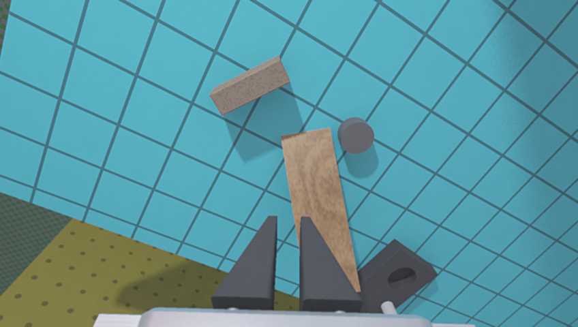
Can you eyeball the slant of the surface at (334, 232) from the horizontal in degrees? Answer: 34 deg
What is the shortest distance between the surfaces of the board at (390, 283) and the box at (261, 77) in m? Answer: 0.210 meters
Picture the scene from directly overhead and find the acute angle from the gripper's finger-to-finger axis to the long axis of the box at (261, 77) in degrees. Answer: 26 deg
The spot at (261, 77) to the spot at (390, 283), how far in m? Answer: 0.274 meters
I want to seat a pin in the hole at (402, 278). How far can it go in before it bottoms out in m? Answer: 0.013 meters
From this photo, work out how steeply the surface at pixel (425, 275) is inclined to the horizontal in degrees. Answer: 0 deg
